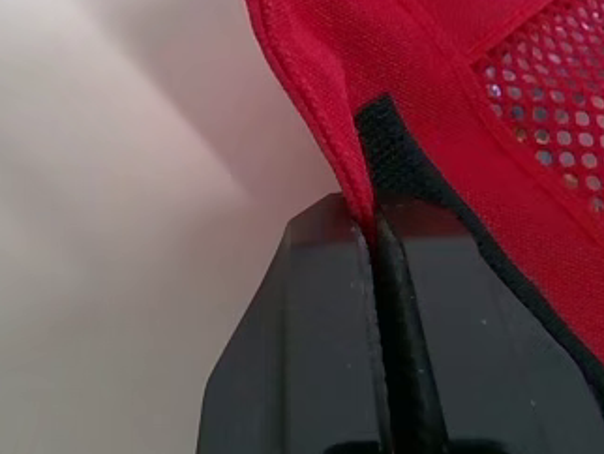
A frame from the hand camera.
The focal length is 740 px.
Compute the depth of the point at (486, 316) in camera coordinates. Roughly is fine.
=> 7 cm
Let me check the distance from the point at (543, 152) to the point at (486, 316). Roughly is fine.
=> 6 cm
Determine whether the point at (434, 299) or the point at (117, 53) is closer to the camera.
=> The point at (434, 299)
